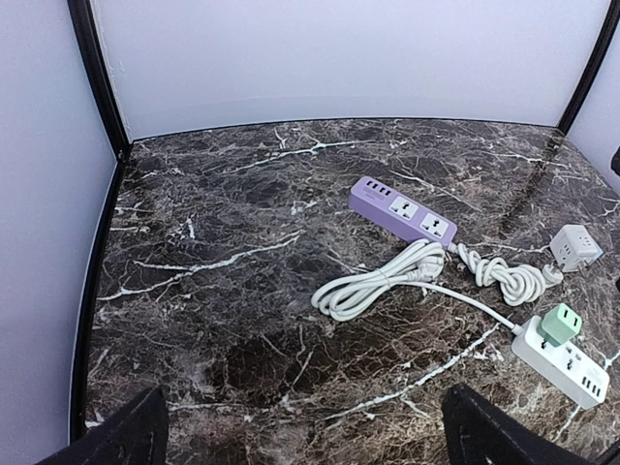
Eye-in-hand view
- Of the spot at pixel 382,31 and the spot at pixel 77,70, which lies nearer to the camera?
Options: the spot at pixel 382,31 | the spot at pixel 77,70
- the spot at pixel 77,70
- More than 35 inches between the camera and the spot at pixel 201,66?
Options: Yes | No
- No
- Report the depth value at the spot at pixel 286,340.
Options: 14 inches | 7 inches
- 14 inches
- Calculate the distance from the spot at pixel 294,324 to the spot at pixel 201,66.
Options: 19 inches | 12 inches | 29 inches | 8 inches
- 19 inches
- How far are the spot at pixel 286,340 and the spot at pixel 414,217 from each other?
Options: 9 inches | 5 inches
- 9 inches
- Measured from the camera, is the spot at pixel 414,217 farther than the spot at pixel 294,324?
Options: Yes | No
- Yes
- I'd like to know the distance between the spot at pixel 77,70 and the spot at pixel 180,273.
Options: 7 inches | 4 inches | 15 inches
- 15 inches
